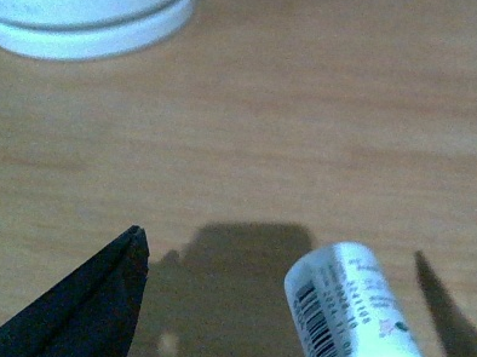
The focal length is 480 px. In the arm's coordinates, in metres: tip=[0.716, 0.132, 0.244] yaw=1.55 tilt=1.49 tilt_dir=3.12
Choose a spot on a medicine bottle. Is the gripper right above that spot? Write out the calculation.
Medicine bottle: at (351, 334)
Spot straight below the gripper: (333, 332)
Gap right in the picture: about 0.004 m
Gap up in the picture: about -0.001 m
Picture right, in the arm's axes = (cos(yaw), sin(yaw)) = (cos(1.55), sin(1.55)) = (0.021, 1.000)
Picture up, in the arm's axes = (-sin(yaw), cos(yaw)) = (-1.000, 0.021)
Move = gap right * picture right + gap up * picture up = 0.004 * (0.021, 1.000) + (-0.001) * (-1.000, 0.021) = (0.001, 0.004) m
Goal = tip + move = (0.716, 0.132) + (0.001, 0.004) = (0.717, 0.136) m
Length of the move = sqrt(0.001^2 + 0.004^2) = 0.004 m
Lined up (within 0.02 m)? 0.004 < 0.02, so yes
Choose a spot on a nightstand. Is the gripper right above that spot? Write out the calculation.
Nightstand: at (423, 84)
Spot straight below the gripper: (333, 332)
Gap right in the picture: about 0.055 m
Gap up in the picture: about 0.153 m
Picture right, in the arm's axes = (cos(yaw), sin(yaw)) = (cos(1.55), sin(1.55)) = (0.021, 1.000)
Picture up, in the arm's axes = (-sin(yaw), cos(yaw)) = (-1.000, 0.021)
Move = gap right * picture right + gap up * picture up = 0.055 * (0.021, 1.000) + 0.153 * (-1.000, 0.021) = (-0.152, 0.058) m
Goal = tip + move = (0.716, 0.132) + (-0.152, 0.058) = (0.564, 0.190) m
Length of the move = sqrt((-0.152)^2 + 0.058^2) = 0.163 m
Lined up (within 0.02 m)? 0.163 >= 0.02, so no
